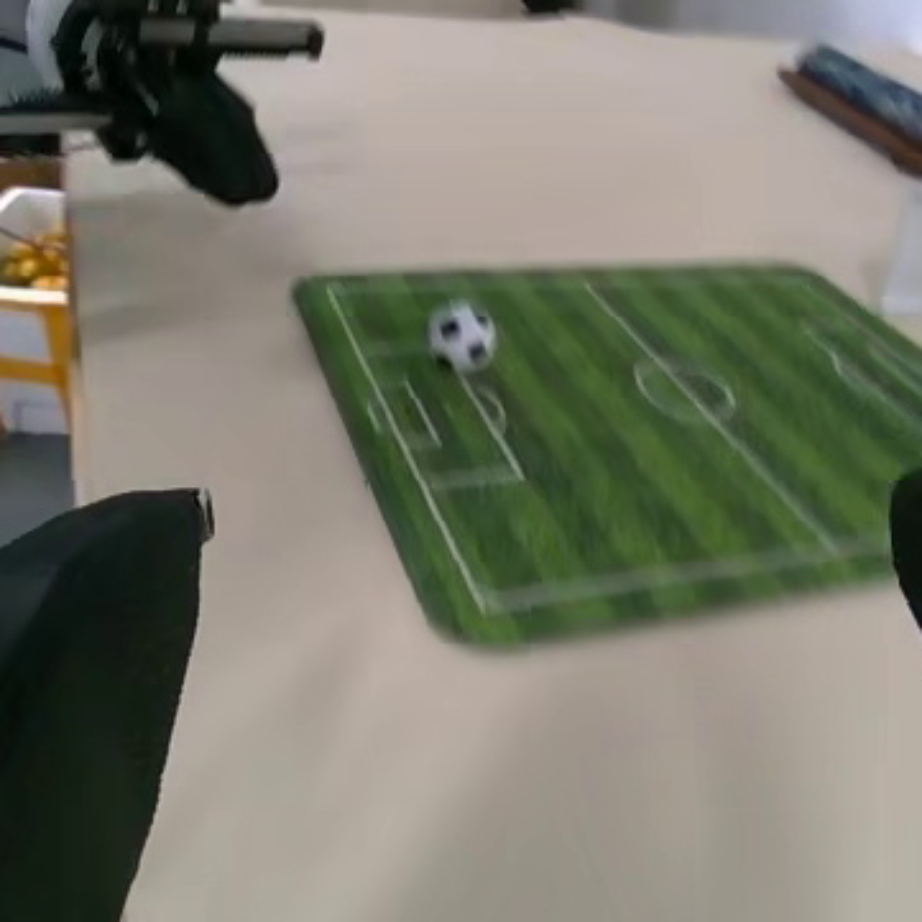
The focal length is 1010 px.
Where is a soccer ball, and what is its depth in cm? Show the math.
Position in the image: (461, 330)
Endpoints: (430, 321), (494, 353)
Apparent size = sqrt((494 - 430)^2 + (353 - 321)^2) = 72 px
True size: about 2.4 cm
Distance = focal length * true size / apparent size = 1010 * 2.4 / 72 = 33.7 cm
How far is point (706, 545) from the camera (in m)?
0.275
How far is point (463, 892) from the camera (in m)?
0.180
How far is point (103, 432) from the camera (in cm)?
28.3
